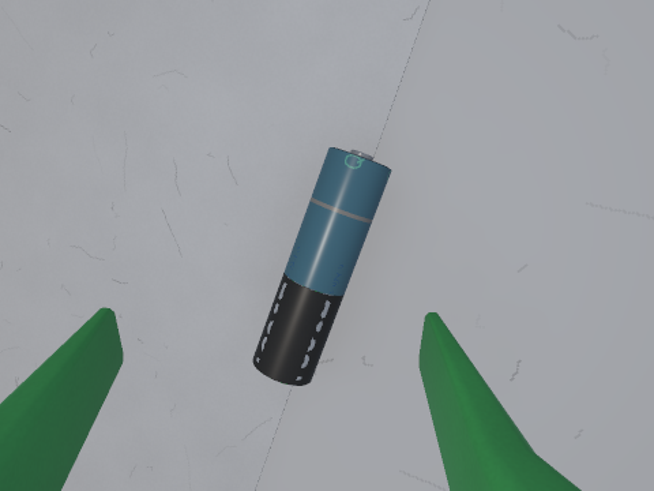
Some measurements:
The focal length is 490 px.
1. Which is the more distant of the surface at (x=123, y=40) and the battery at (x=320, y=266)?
Farther: the surface at (x=123, y=40)
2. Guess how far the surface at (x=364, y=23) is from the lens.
About 141 millimeters.
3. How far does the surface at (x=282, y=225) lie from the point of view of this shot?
Maybe 150 millimeters.
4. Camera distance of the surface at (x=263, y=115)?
It's about 149 millimeters away.
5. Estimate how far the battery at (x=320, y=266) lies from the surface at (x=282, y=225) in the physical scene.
Close to 26 millimeters.
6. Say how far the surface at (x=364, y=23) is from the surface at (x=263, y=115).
39 millimeters or so.
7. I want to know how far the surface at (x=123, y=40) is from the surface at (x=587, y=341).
Estimated: 165 millimeters.
